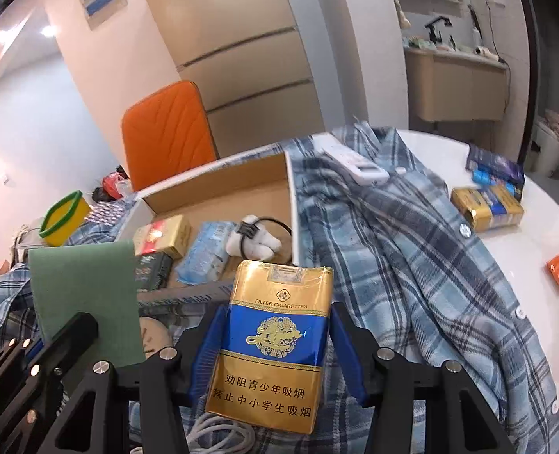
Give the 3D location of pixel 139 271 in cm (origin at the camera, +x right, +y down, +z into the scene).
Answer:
(-16.1, 4.8, 24.0)

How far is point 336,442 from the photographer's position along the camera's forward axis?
99 mm

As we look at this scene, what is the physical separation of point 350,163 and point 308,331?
0.714ft

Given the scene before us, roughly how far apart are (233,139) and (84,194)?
2567 mm

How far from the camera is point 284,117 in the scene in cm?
97.9

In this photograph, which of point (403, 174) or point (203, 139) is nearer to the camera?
point (403, 174)

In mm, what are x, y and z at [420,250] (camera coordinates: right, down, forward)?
(116, 17, 172)

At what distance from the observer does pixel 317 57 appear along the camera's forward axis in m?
1.193

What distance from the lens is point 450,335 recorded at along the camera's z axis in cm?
11.9

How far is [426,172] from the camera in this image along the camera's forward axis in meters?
0.226

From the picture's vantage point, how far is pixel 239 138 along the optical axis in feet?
3.397

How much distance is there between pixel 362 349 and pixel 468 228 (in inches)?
7.55

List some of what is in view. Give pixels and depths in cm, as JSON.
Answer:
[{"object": "gold-red pack", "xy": [163, 235], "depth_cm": 27.1}, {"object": "blue plaid shirt", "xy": [413, 255], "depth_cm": 17.5}, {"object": "dark pack", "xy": [152, 273], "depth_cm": 23.4}, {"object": "blue packet", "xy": [207, 250], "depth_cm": 23.0}, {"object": "orange chair", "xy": [168, 134], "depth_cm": 57.7}, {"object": "white remote", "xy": [359, 164], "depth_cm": 26.0}]

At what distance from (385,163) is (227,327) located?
0.272 m

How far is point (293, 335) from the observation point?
4.03 inches

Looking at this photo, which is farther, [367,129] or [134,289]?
[367,129]

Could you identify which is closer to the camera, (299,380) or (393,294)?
(299,380)

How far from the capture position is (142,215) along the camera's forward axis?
0.328 meters
